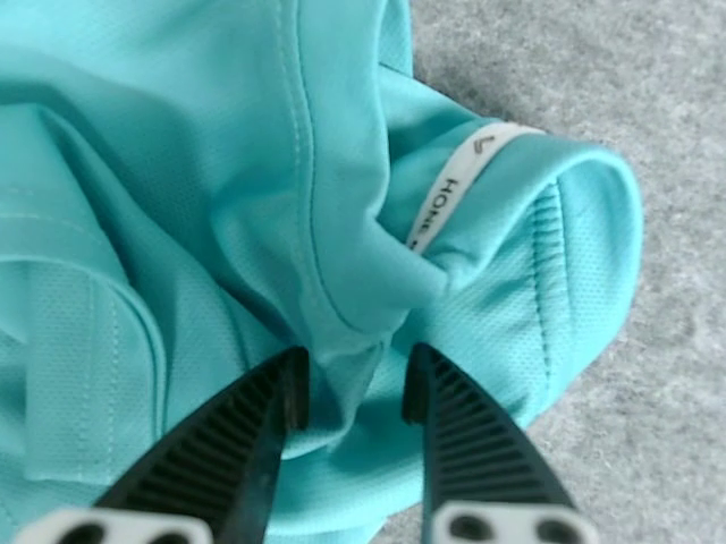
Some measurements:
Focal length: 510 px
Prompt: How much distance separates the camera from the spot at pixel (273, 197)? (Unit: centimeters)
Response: 13.5 cm.

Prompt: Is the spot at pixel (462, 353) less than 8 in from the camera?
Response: Yes.

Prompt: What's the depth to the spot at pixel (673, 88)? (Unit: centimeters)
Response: 15.1 cm.

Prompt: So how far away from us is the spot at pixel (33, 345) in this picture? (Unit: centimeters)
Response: 12.9 cm.

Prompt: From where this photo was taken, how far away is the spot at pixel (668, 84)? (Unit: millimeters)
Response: 151 mm.

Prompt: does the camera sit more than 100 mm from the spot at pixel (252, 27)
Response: Yes.

